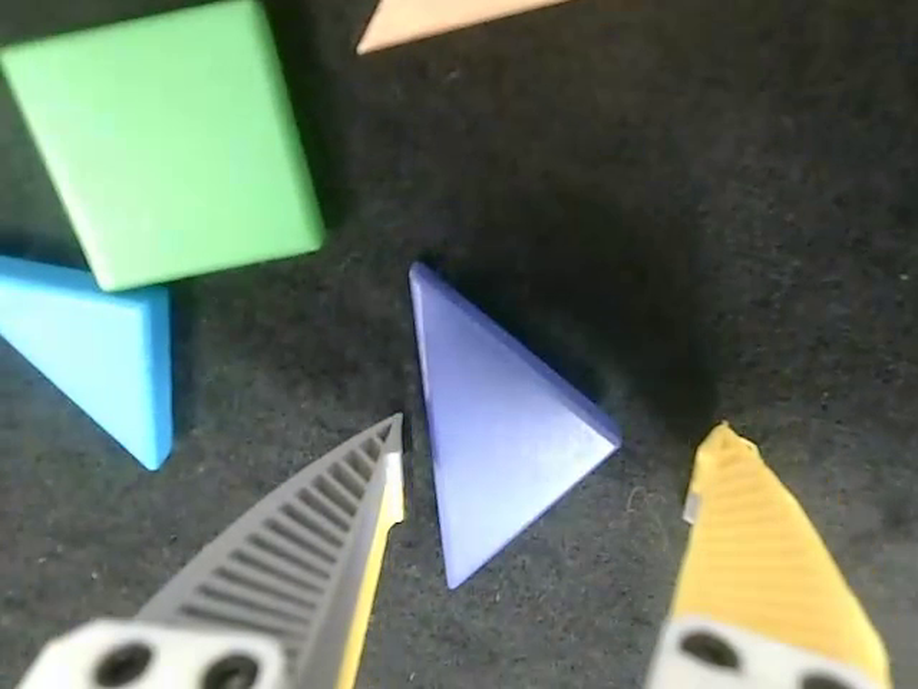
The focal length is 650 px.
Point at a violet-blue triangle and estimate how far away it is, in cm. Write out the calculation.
Location: (495, 422)
Edges: (429, 426), (596, 405)
Size in the image = √((596 - 429)² + (426 - 405)²) = 168 px
True size ≈ 3.2 cm
Distance = focal length · true size / size in the image = 650 · 3.2 / 168 = 12.4 cm
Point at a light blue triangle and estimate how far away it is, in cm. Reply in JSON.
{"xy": [93, 352], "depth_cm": 11.2}
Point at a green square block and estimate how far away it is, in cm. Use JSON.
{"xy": [165, 137], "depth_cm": 9.8}
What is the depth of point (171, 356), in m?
0.126
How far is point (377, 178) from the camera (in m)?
0.111
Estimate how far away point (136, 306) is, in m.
0.110
